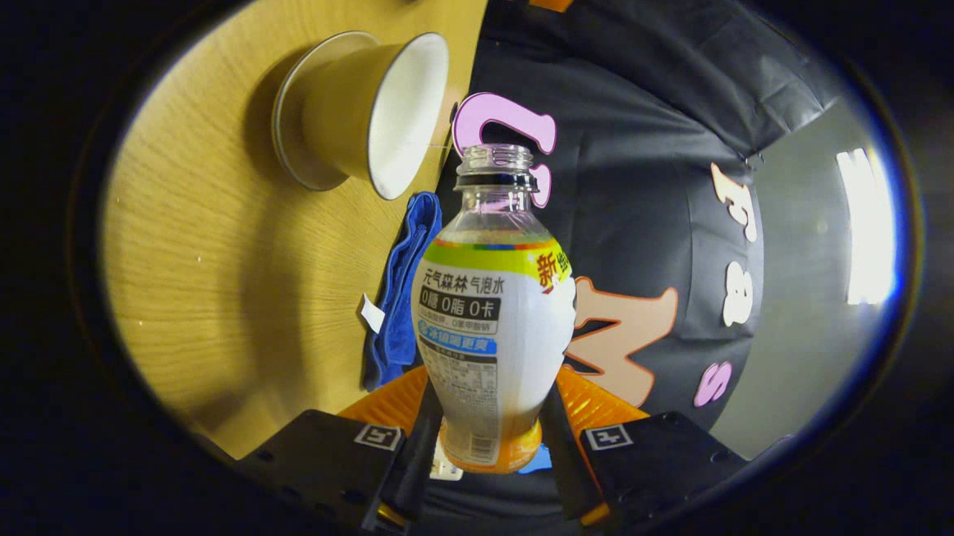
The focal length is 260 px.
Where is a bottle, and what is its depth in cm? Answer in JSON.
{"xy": [493, 290], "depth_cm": 6.6}
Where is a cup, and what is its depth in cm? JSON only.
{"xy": [377, 89], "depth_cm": 6.1}
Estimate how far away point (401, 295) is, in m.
0.34
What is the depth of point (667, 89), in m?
0.58
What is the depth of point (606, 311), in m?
0.56
